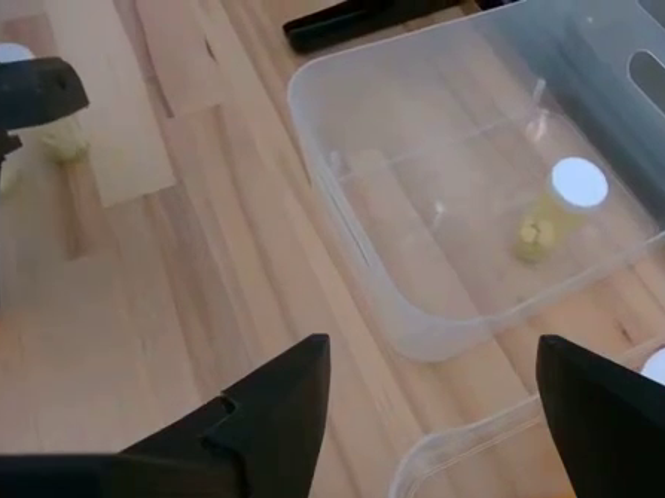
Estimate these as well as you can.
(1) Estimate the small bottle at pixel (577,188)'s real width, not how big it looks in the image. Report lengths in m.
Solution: 0.024 m
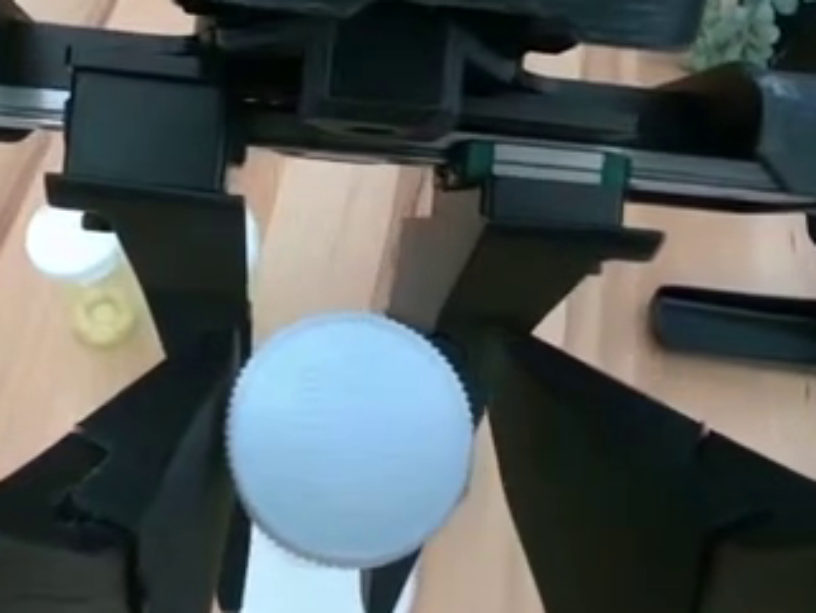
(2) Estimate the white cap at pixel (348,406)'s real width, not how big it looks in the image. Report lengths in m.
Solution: 0.025 m
